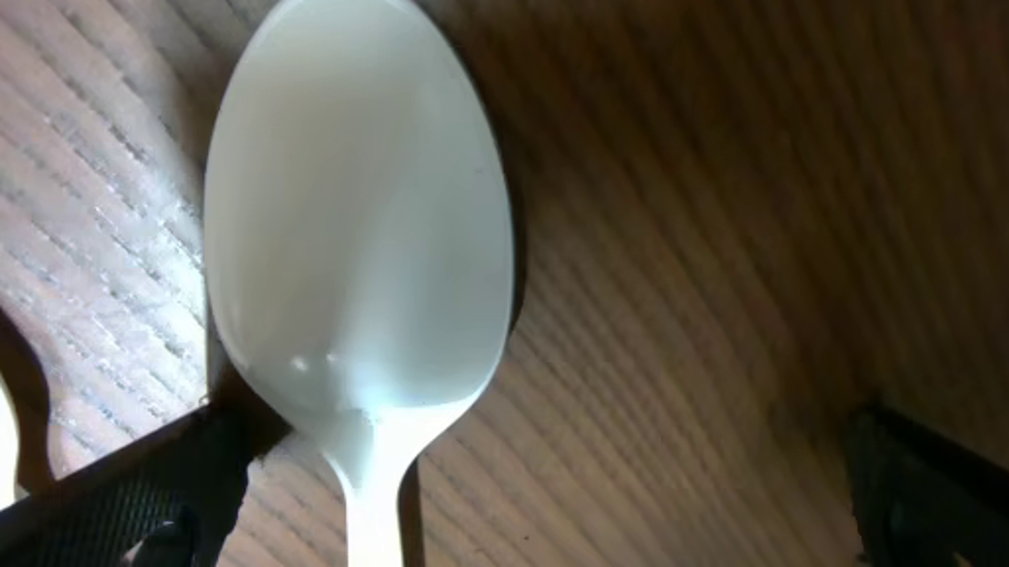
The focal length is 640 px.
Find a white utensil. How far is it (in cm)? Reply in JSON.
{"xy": [358, 231], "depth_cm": 7.9}
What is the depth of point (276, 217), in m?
0.08
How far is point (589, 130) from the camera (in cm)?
7.4
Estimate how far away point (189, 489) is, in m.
0.08
